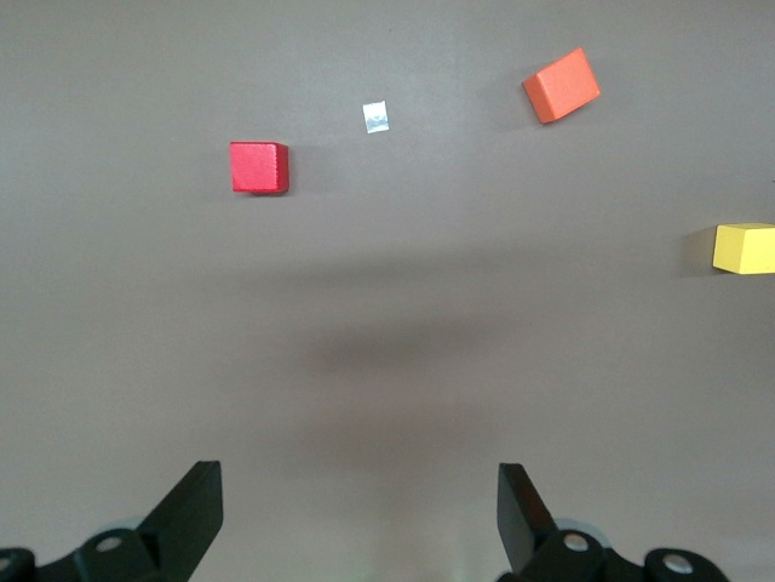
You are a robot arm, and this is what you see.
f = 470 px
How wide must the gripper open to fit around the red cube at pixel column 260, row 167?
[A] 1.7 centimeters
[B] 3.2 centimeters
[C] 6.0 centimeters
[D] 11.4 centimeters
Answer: [C]
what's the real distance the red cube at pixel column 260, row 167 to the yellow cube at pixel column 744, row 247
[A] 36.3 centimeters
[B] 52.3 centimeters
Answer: [B]
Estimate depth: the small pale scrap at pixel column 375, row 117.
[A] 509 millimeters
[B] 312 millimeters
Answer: [A]
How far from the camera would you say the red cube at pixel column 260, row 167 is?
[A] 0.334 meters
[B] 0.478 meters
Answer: [B]
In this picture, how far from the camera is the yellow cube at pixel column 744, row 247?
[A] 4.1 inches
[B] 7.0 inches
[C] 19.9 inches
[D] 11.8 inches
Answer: [C]
